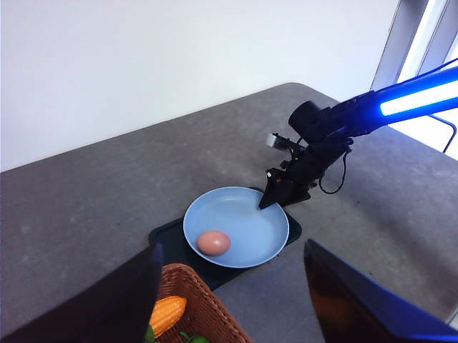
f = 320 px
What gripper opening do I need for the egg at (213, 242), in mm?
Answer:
It measures about 59 millimetres.
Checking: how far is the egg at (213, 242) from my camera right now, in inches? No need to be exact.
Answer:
Estimated at 23 inches.
